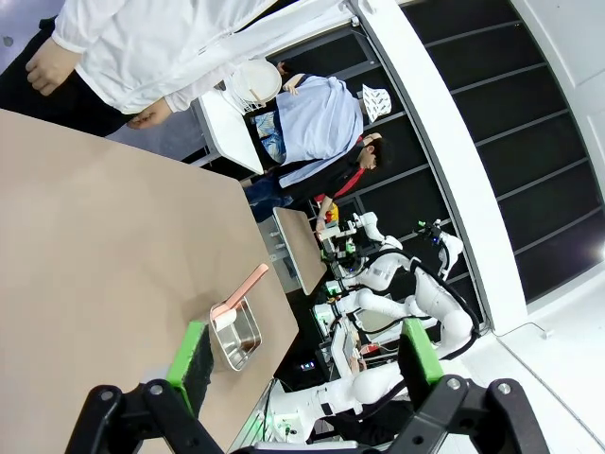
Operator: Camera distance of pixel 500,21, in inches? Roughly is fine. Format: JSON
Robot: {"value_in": 144}
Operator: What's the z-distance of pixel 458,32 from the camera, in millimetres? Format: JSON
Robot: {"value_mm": 3775}
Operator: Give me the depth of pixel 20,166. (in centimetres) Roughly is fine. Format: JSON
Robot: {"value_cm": 32}
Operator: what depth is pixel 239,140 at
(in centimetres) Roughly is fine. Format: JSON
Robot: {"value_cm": 151}
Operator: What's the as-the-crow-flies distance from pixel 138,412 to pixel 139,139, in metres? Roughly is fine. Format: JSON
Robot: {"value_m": 2.44}
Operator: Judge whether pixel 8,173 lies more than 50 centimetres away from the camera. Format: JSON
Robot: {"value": false}
